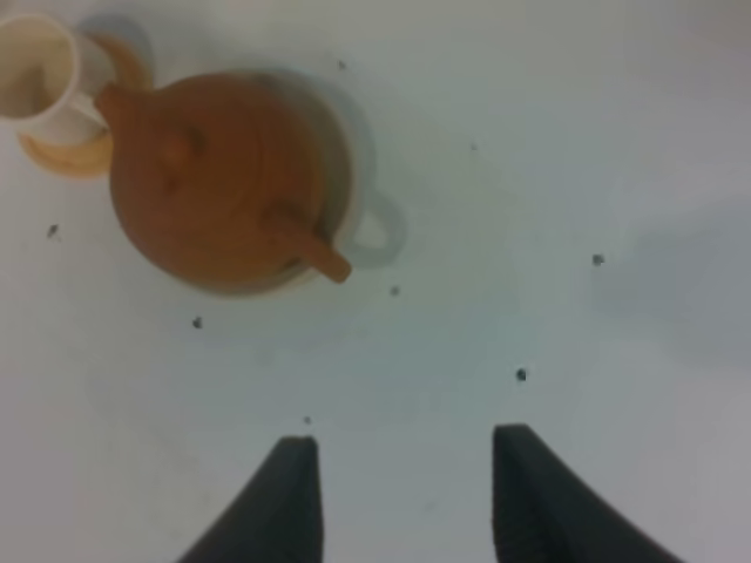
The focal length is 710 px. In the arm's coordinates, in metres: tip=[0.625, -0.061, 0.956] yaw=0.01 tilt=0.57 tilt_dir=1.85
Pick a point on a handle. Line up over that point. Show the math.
Handle: pixel (279, 222)
Spot straight below the gripper: (442, 415)
Error right in the image ≈ -0.060 m
Error up in the image ≈ 0.077 m
Image right, in the arm's axes = (cos(yaw), sin(yaw)) = (cos(0.01), sin(0.01)) = (1.000, 0.010)
Image up, in the arm's axes = (-sin(yaw), cos(yaw)) = (-0.010, 1.000)
Move = error right * image right + error up * image up = -0.060 * (1.000, 0.010) + 0.077 * (-0.010, 1.000) = (-0.061, 0.076) m
Goal = tip + move = (0.625, -0.061) + (-0.061, 0.076) = (0.564, 0.015) m
Length of the move = sqrt((-0.061)^2 + 0.076^2) = 0.097 m
Lined up to begin with (within 0.02 m)? 0.097 >= 0.02, so no
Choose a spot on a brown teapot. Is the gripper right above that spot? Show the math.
Brown teapot: pixel (220, 176)
Spot straight below the gripper: (442, 415)
Error right in the image ≈ -0.081 m
Error up in the image ≈ 0.093 m
Image right, in the arm's axes = (cos(yaw), sin(yaw)) = (cos(0.01), sin(0.01)) = (1.000, 0.010)
Image up, in the arm's axes = (-sin(yaw), cos(yaw)) = (-0.010, 1.000)
Move = error right * image right + error up * image up = -0.081 * (1.000, 0.010) + 0.093 * (-0.010, 1.000) = (-0.082, 0.092) m
Goal = tip + move = (0.625, -0.061) + (-0.082, 0.092) = (0.543, 0.031) m
Length of the move = sqrt((-0.082)^2 + 0.092^2) = 0.123 m
Lined up (within 0.02 m)? 0.123 >= 0.02, so no
